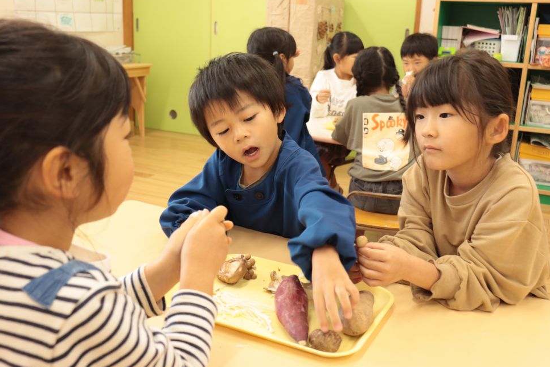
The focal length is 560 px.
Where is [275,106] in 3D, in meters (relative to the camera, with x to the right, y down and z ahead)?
(0.00, -0.20, 1.42)

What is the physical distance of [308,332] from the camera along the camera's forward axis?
3.07 ft

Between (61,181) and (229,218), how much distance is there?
0.92 m

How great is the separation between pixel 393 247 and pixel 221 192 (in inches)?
22.0

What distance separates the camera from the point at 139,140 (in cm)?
541

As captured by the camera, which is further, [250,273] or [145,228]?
[145,228]

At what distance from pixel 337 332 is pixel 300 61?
12.3 ft

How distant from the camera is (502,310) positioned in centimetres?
106

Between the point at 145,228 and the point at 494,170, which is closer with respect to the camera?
the point at 494,170

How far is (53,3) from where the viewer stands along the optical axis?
192 inches

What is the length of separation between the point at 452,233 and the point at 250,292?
475 mm

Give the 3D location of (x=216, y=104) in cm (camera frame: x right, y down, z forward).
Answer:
(-14, -19, 135)

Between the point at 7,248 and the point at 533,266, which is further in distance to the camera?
the point at 533,266

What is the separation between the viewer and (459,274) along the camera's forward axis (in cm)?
106

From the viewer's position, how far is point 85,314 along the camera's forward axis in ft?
1.83

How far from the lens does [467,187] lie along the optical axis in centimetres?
123

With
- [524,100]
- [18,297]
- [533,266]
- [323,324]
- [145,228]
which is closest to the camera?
[18,297]

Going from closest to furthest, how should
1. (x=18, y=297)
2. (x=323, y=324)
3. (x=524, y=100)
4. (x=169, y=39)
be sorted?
(x=18, y=297)
(x=323, y=324)
(x=524, y=100)
(x=169, y=39)

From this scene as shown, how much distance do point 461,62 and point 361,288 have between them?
526mm

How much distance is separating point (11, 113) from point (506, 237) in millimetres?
889

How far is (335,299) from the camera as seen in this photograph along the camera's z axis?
876 mm

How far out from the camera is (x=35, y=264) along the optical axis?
0.58 m

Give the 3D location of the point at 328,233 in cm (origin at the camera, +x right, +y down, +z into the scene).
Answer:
(9, 8, 93)
